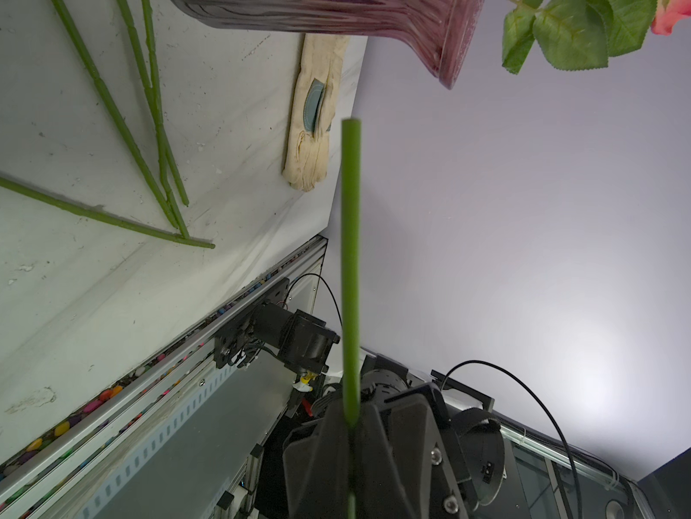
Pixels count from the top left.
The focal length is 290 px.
Could you estimate how far pixel (240, 337) is from the camera? Answer: 19.2 inches
Please tell me the depth of pixel (563, 24) as seen from the camera. Answer: 7.9 inches
Pixel (391, 313) — depth? Answer: 30.9 inches
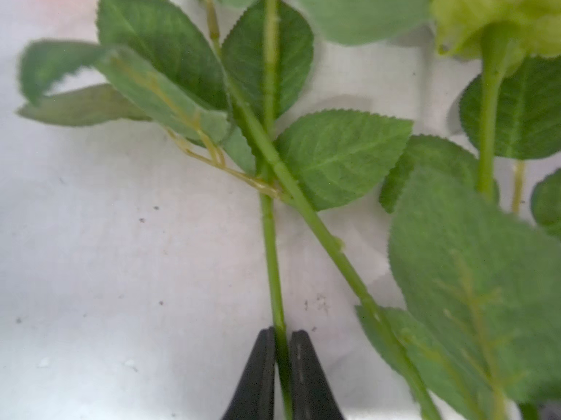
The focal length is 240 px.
Could you estimate how far pixel (247, 19) is from the camera? Answer: 3.6 inches
Please tell me the depth of pixel (341, 328) as seen from the camera. Answer: 3.8 inches
Pixel (281, 343) — depth? Answer: 3.6 inches
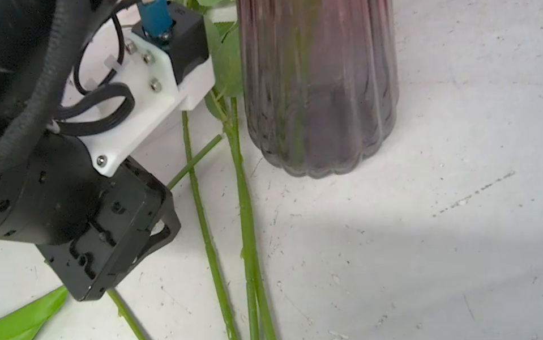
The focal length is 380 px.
Could you estimate how far pixel (394, 141) is from the camera? Answer: 11.8 inches
Please tell me the depth of pixel (513, 150) as seen from the camera. Answer: 11.2 inches
Pixel (136, 94) — depth? Answer: 7.5 inches
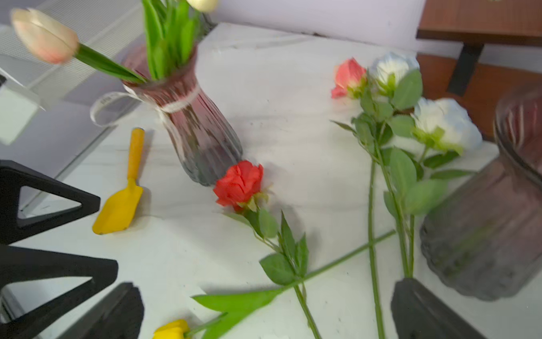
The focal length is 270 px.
Could you estimate how far pixel (155, 103) is from the camera? Answer: 12.7 inches
Please tell me the depth of pixel (462, 296) as seen from the camera. Answer: 12.7 inches
Pixel (227, 253) — depth? Answer: 15.8 inches
